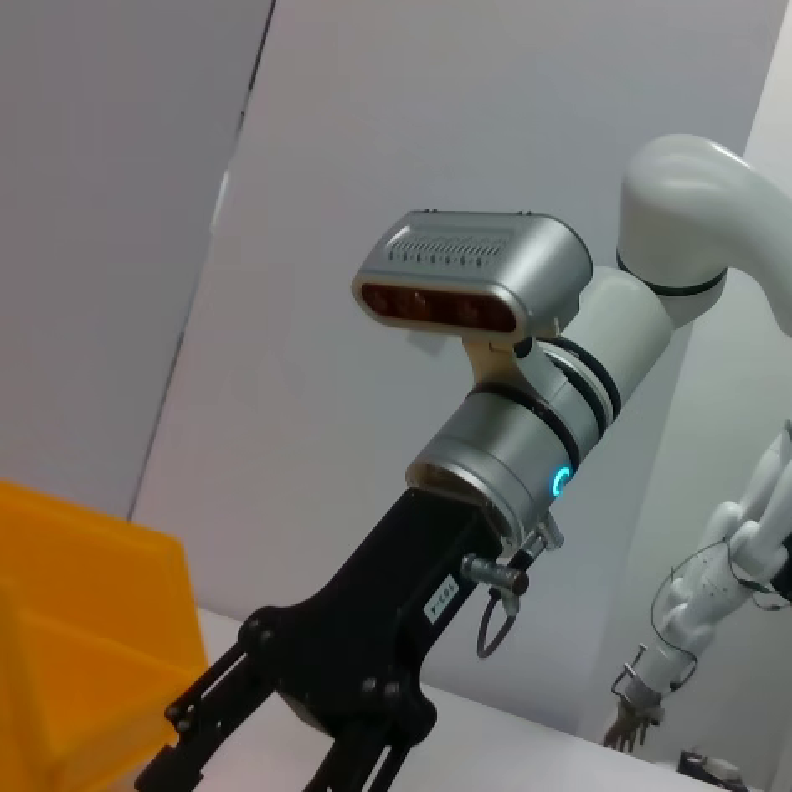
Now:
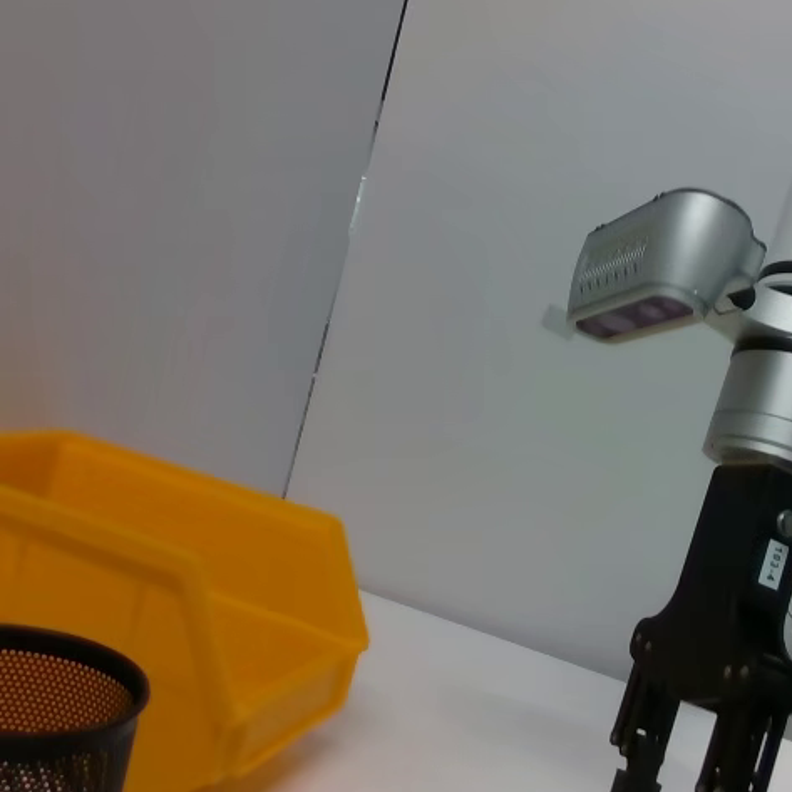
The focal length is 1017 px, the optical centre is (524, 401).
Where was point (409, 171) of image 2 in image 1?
[274, 175]
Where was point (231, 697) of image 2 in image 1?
[46, 733]
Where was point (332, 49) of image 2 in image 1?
[193, 44]
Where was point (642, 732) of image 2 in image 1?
moved
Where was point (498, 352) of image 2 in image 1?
[363, 365]
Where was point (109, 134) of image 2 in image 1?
out of view
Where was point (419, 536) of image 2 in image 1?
[275, 555]
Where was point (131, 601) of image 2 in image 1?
out of view
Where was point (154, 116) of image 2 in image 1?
out of view
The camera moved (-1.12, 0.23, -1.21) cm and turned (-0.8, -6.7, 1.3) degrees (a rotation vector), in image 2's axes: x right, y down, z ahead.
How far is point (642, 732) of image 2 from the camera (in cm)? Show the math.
In image 1: it moved, so can't triangulate
Estimated depth ~ 47.7 cm
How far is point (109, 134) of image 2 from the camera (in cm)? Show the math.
In image 1: out of view, so can't triangulate
Estimated depth ~ 57.0 cm
